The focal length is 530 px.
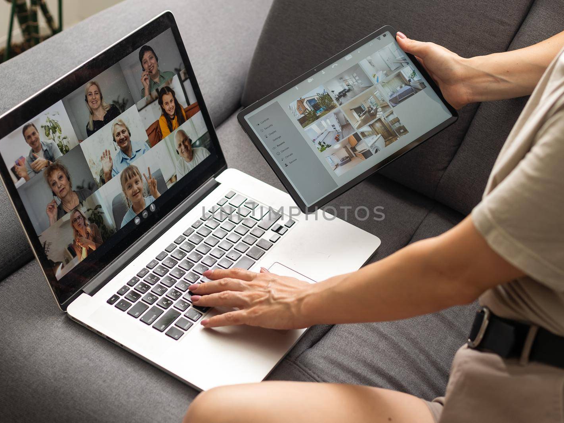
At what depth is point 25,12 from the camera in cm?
193

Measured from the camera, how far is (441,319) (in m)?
0.96

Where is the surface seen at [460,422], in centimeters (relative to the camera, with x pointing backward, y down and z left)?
(-69, 27, -23)

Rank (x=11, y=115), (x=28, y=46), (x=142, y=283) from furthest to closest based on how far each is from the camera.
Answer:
(x=28, y=46) → (x=142, y=283) → (x=11, y=115)

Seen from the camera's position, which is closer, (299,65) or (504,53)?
(504,53)

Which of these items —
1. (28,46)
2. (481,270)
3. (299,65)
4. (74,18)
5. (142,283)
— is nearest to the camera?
(481,270)

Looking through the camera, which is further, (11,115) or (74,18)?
(74,18)

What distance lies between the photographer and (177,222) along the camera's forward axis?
1.03 metres

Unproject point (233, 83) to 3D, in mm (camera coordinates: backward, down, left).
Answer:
(-1381, -332, 125)

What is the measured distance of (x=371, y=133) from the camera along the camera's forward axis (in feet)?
3.36

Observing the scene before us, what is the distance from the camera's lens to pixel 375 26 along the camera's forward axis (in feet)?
3.77

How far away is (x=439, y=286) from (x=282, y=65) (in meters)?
0.80

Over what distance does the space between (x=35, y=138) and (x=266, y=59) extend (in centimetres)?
66

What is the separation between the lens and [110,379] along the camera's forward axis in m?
0.84

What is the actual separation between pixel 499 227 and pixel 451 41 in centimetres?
68

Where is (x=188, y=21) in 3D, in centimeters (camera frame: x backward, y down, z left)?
(-137, -48, 24)

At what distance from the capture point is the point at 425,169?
116 cm

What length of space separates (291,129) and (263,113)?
0.20 ft

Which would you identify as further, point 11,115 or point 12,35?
point 12,35

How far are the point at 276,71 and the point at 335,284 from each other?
0.69 meters

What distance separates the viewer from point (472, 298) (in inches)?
24.5

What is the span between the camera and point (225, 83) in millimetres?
1357

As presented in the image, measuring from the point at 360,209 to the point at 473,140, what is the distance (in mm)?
277
